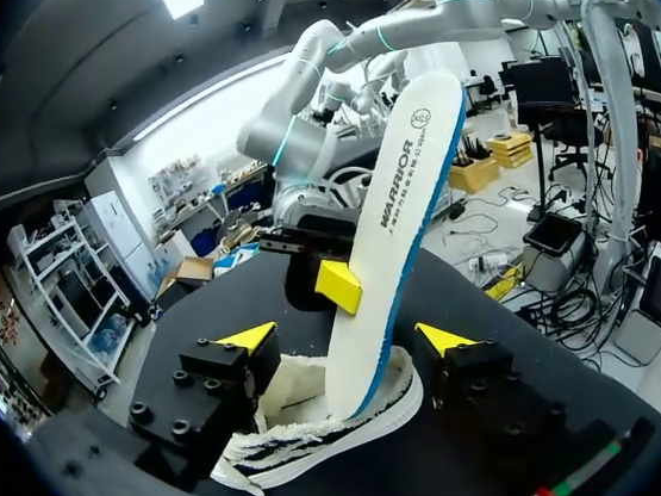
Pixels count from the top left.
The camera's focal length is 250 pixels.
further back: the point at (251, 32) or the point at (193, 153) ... point at (193, 153)
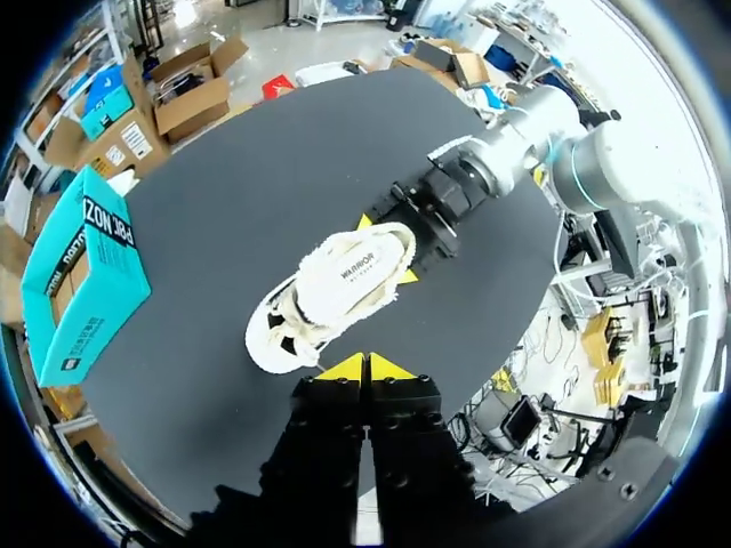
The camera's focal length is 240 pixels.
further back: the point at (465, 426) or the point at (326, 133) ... point at (465, 426)
